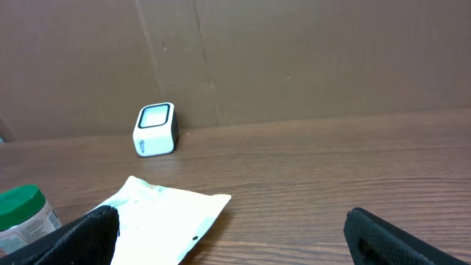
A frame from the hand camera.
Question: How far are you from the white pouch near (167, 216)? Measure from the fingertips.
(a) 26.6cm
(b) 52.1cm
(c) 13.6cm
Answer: a

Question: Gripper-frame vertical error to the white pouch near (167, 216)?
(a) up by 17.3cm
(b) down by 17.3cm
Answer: b

